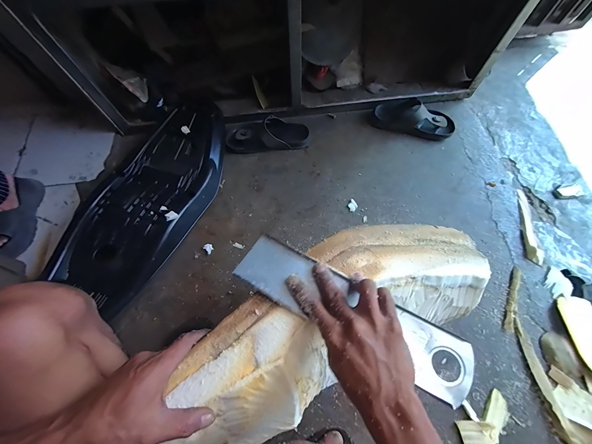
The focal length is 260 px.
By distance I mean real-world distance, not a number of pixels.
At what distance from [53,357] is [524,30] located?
5.942 feet

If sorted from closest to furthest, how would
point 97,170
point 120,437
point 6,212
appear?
1. point 120,437
2. point 6,212
3. point 97,170

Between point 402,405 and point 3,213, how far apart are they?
96.3 centimetres

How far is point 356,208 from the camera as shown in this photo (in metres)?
0.74

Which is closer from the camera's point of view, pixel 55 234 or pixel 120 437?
pixel 120 437

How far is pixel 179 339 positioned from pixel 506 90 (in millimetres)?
1453

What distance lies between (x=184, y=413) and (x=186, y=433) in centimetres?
1.8

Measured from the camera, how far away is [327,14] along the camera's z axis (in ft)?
2.31

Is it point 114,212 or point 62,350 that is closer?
point 62,350

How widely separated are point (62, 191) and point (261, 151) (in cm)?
59.8

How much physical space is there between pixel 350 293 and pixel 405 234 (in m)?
0.18

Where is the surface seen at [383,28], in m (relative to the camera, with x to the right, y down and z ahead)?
(0.260, -0.575, 0.758)

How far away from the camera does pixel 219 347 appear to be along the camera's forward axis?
310 mm

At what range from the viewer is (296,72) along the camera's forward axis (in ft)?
2.42

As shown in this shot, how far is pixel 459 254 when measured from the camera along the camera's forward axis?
0.47 metres

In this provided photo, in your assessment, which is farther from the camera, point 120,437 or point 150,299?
point 150,299

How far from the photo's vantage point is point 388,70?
83.9 cm

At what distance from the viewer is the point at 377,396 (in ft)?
0.83

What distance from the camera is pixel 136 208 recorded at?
654 mm

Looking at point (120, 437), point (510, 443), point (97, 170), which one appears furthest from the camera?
point (97, 170)

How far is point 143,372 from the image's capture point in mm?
270

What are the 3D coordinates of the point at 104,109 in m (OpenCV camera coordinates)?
(-0.580, -0.342, 0.775)

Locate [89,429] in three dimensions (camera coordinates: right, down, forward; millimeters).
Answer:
(-191, 192, 237)
